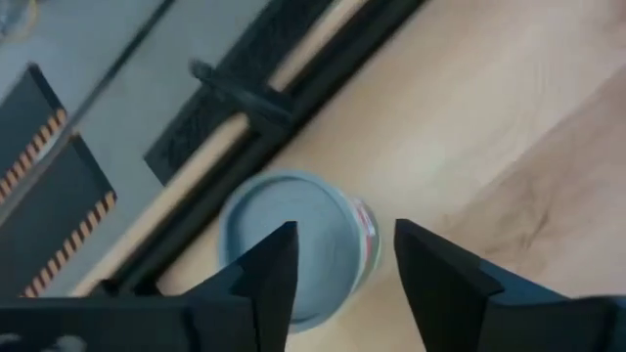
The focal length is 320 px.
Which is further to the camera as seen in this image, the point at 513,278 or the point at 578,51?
the point at 578,51

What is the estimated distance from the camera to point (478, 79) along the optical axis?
0.555 ft

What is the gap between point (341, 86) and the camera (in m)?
0.193

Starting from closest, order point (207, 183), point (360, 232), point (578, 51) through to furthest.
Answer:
point (360, 232), point (578, 51), point (207, 183)

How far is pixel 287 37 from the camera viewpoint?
0.684 feet

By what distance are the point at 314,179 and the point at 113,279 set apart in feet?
0.576

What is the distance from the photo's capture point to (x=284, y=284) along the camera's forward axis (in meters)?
0.081

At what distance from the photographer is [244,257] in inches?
3.02

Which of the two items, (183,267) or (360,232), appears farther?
(183,267)

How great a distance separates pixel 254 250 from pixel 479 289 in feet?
0.170

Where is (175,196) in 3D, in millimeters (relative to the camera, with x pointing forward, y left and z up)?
(211, 94, -11)

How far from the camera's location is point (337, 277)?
0.426 feet

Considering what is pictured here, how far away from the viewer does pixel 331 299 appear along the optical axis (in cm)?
12.8

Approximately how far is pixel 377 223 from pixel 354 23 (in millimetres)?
113

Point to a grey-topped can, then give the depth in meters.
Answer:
(327,237), 0.134 meters

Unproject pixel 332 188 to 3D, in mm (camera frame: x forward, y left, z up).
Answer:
(134, -7, -4)

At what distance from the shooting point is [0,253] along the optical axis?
0.613 m

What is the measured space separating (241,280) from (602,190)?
0.551ft
